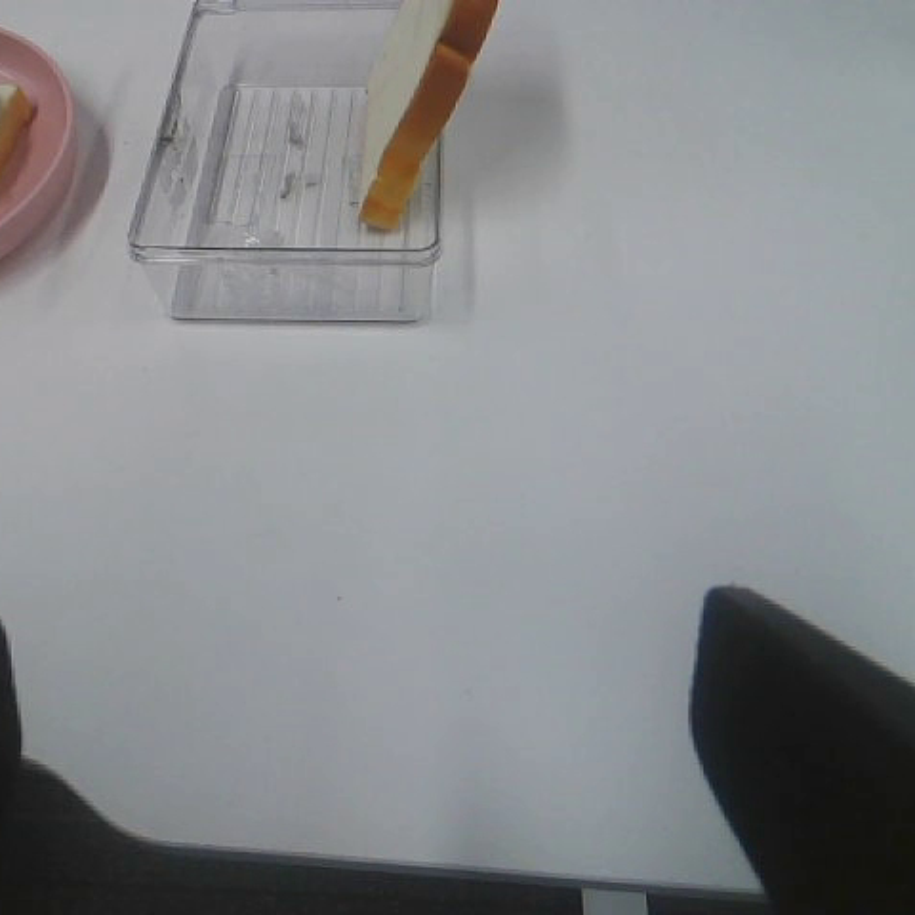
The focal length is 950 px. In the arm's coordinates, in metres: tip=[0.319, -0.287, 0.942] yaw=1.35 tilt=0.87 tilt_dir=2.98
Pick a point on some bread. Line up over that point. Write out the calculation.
Bread: at (420, 77)
Where the gripper would land: (365, 839)
Gap right in the image: about 0.029 m
Gap up in the image: about 0.278 m
Image right, in the arm's axes = (cos(yaw), sin(yaw)) = (cos(1.35), sin(1.35)) = (0.219, 0.976)
Image up, in the arm's axes = (-sin(yaw), cos(yaw)) = (-0.976, 0.219)
Move = gap right * image right + gap up * image up = 0.029 * (0.219, 0.976) + 0.278 * (-0.976, 0.219) = (-0.265, 0.089) m
Target = tip + move = (0.319, -0.287) + (-0.265, 0.089) = (0.054, -0.198) m
Length of the move = sqrt((-0.265)^2 + 0.089^2) = 0.280 m
Already lined up (within 0.02 m)? 0.280 >= 0.02, so no
